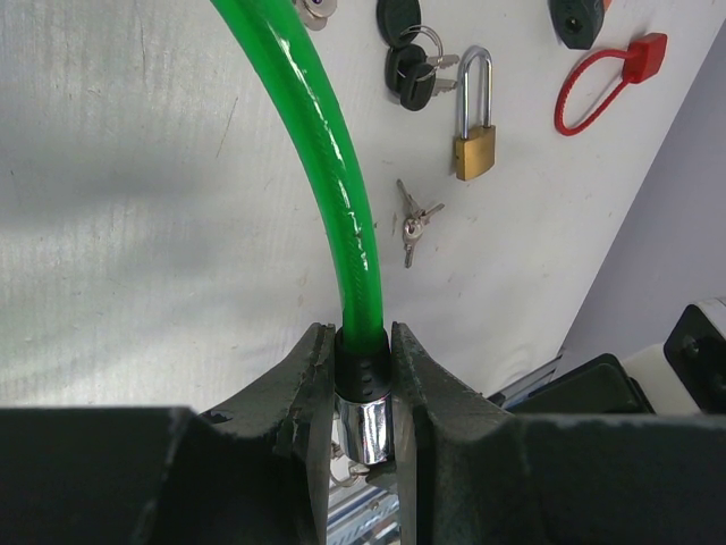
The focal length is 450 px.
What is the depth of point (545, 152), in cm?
35.7
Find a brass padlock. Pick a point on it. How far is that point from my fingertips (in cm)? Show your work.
Where the fingertips would meet: at (363, 331), depth ≈ 14.9 cm
Brass padlock: at (474, 144), depth ≈ 26.6 cm
Ahead = object depth - fingertip depth = 26.6 - 14.9 = 11.7 cm
Right of the fingertips ≈ 6.7 cm
Down from the fingertips ≈ -9.7 cm
Distance = √(ahead² + right² + down²) = √(11.7² + 6.7² + (-9.7)²) = 16.6 cm
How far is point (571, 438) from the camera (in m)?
0.032
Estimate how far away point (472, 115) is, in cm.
27.0
